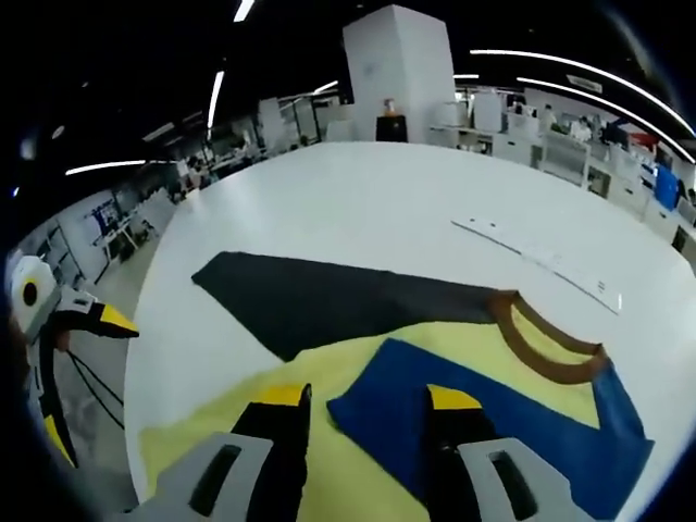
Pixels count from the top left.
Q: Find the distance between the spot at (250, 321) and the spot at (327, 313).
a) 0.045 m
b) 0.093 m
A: b
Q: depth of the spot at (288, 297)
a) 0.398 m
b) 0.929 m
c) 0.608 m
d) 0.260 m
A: d
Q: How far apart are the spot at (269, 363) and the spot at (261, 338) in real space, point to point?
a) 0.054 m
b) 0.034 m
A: b
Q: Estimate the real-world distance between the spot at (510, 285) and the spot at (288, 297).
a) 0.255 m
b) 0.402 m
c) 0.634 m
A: a
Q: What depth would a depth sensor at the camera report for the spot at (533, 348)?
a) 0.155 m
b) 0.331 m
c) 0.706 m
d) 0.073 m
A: a
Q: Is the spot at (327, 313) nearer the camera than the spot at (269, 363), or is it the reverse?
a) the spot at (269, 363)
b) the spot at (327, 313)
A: a
